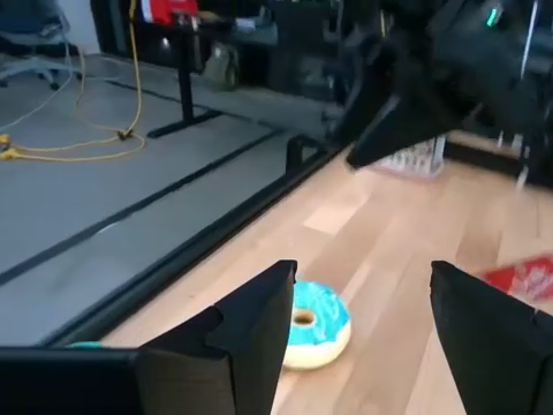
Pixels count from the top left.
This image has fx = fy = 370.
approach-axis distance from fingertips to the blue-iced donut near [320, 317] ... 6.7 in.
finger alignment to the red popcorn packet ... Right 9.2 in, down 6.1 in.
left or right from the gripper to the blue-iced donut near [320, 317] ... Left.
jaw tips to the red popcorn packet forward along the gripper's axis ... 10.3 in.
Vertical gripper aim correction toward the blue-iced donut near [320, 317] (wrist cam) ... Down.
